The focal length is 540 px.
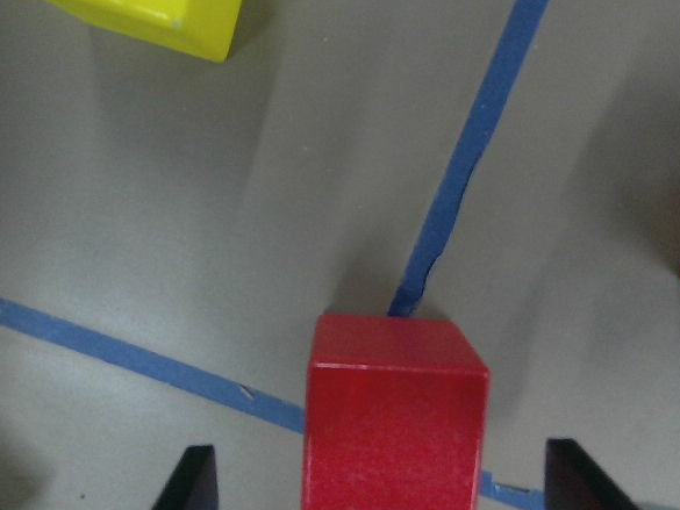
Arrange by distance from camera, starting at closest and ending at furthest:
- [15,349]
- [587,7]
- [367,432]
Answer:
1. [367,432]
2. [587,7]
3. [15,349]

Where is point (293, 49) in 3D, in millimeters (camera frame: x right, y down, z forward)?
(-15, -68, 178)

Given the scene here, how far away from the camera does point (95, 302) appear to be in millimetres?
195

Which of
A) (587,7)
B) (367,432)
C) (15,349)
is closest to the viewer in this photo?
(367,432)

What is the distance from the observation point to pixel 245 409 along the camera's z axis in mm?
200

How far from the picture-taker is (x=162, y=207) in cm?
18.9

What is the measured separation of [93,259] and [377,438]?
0.12 metres

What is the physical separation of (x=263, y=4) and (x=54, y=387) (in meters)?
0.16

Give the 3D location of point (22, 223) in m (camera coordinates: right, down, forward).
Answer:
(-0.113, -0.011, 0.191)

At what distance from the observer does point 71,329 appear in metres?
0.20

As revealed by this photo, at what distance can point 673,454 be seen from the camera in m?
0.20

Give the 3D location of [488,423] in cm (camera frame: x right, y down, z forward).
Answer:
(5.4, 6.2, 19.8)

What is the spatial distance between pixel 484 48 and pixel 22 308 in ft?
0.61

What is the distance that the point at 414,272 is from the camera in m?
0.19

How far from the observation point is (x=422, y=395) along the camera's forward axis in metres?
0.15

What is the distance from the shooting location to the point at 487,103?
0.18 metres

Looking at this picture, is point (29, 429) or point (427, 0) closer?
point (427, 0)

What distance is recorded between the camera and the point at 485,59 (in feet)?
0.58

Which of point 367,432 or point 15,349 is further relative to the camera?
point 15,349

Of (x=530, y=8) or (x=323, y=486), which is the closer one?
(x=323, y=486)

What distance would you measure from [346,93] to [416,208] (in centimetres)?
4.5

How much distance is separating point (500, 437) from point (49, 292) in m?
0.17

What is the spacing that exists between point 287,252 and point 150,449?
92mm
